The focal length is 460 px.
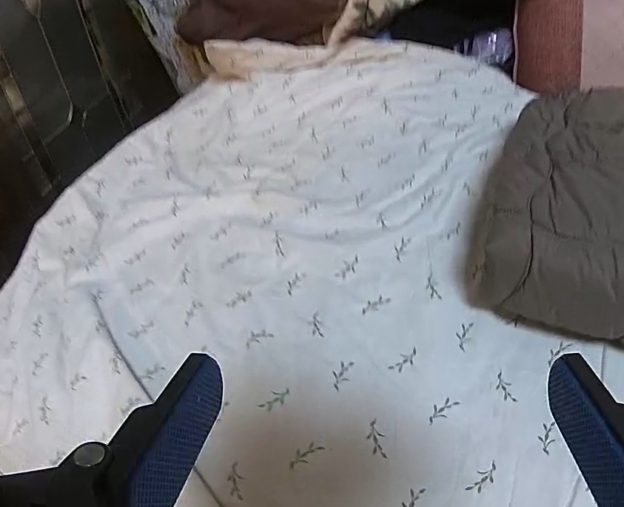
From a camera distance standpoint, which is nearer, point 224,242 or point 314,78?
point 224,242

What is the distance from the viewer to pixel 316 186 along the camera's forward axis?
1.672 feet

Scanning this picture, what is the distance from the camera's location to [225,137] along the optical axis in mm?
625

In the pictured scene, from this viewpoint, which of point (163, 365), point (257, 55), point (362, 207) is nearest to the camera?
point (163, 365)

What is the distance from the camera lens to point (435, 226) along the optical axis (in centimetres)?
42.7

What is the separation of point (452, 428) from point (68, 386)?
1.056 ft

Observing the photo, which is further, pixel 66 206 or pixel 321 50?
pixel 321 50

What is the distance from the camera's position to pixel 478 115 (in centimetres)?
55.4

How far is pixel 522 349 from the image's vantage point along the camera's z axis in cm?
32.1

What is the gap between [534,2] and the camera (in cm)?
56.3

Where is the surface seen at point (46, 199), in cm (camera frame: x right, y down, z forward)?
(-59.8, -11.0, 88.7)

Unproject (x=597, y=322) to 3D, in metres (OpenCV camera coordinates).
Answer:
(0.204, 0.053, 0.280)

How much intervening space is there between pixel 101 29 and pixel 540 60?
0.938 meters

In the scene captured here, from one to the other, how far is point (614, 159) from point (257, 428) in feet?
1.191

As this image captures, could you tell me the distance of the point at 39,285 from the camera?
0.459 meters

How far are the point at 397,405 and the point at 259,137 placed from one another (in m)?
0.428

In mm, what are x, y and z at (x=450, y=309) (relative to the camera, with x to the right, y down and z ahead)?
(112, 46, 358)

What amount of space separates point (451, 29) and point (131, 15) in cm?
74.1

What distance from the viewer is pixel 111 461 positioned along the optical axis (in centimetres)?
7.5

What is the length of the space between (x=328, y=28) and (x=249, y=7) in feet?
0.490

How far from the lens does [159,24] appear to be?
2.953 ft

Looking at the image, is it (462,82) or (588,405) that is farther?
(462,82)

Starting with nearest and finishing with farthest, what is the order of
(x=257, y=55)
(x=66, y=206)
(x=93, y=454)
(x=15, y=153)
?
(x=93, y=454) < (x=66, y=206) < (x=257, y=55) < (x=15, y=153)
